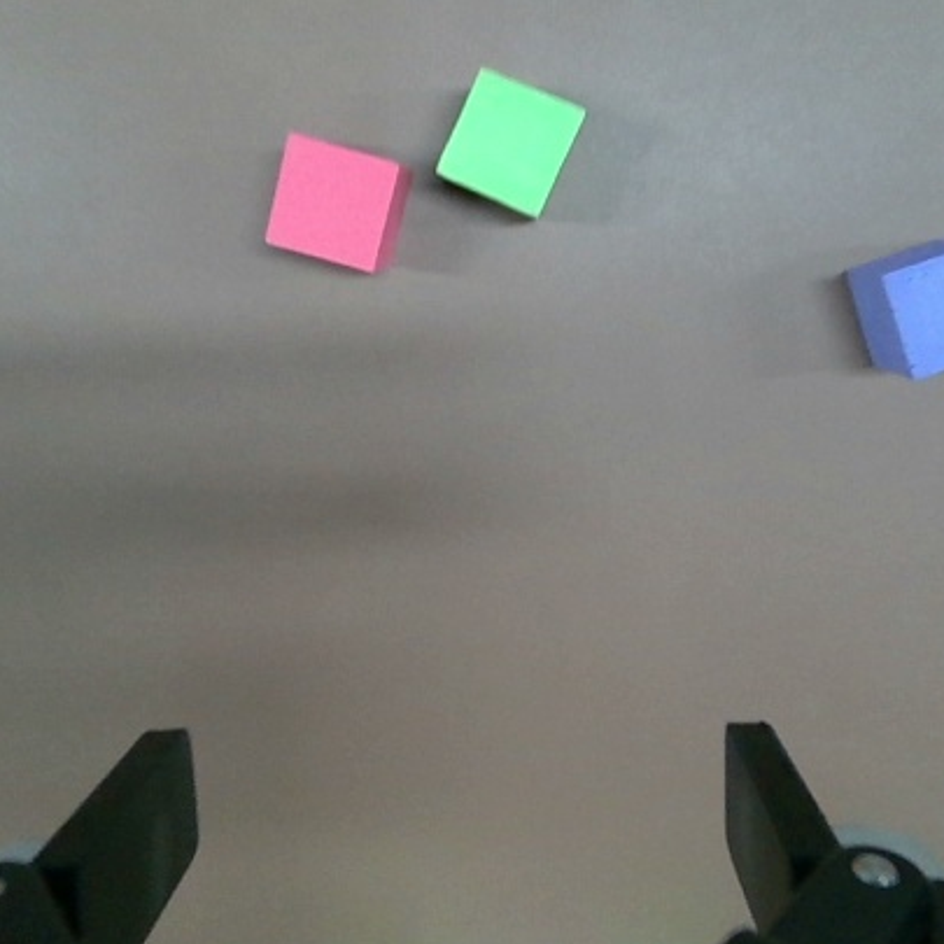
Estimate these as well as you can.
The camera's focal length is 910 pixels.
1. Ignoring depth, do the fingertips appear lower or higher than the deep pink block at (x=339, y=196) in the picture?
Lower.
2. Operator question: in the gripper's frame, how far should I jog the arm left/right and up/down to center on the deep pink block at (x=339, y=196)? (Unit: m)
Left by 0.083 m, up by 0.134 m.
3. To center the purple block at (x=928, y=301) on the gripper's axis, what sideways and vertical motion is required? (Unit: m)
Right by 0.232 m, up by 0.080 m.
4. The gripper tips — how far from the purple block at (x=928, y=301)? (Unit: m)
Around 0.410 m.
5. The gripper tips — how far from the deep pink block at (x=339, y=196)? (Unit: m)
Around 0.364 m.
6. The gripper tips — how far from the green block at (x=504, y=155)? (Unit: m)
Around 0.361 m.
